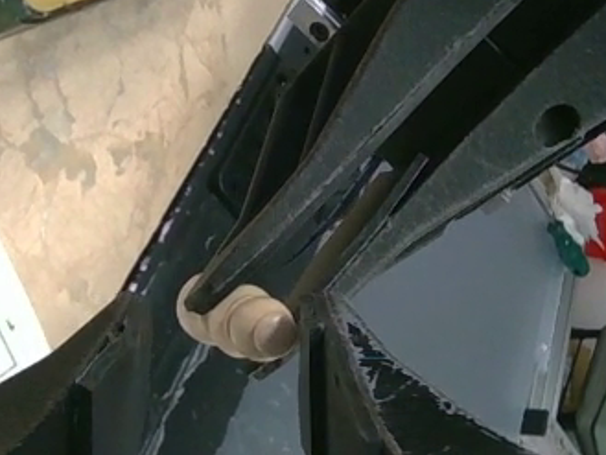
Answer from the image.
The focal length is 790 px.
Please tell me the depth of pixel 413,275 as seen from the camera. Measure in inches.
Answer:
27.4
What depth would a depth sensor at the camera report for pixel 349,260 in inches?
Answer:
6.4
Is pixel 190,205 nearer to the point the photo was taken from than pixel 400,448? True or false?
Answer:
False
